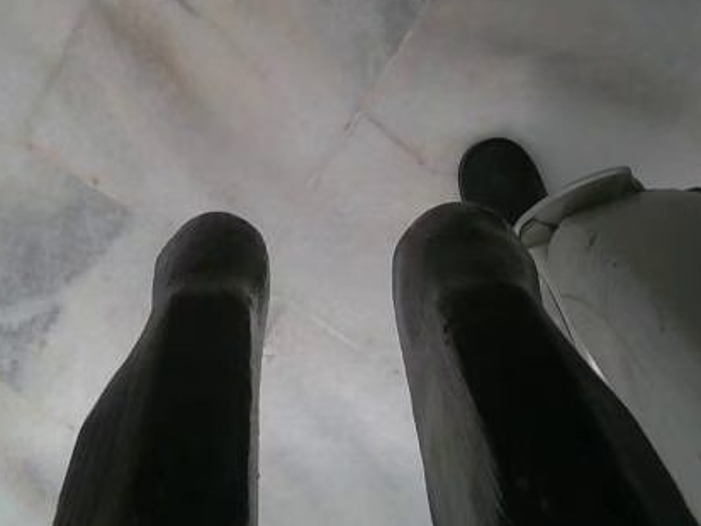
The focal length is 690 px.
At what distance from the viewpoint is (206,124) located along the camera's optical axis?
0.610 m

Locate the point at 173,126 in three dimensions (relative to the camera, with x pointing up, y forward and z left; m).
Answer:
(0.124, 0.613, 0.161)

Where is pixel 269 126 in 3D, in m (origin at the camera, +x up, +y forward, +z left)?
(0.121, 0.606, 0.073)

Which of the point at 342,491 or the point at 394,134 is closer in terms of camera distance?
the point at 394,134

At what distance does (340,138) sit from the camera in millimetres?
603

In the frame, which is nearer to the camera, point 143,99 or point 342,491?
point 143,99

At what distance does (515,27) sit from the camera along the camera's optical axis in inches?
22.85

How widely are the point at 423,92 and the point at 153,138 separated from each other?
246 mm

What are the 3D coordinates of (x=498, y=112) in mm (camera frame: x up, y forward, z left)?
(127, 588, -122)

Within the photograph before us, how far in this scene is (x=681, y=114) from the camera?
1.914ft

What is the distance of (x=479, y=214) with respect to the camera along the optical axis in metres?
0.094

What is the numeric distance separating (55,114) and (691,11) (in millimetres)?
558

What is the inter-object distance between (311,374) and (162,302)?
0.584 m

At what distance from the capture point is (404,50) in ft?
1.910

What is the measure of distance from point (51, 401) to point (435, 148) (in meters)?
0.456

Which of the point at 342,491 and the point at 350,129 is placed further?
the point at 342,491

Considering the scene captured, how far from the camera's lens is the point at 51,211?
0.642 m

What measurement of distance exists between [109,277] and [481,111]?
37.6 cm

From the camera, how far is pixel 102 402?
7.4 cm

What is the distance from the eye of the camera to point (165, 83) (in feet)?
1.983

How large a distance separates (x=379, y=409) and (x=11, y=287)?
14.97 inches
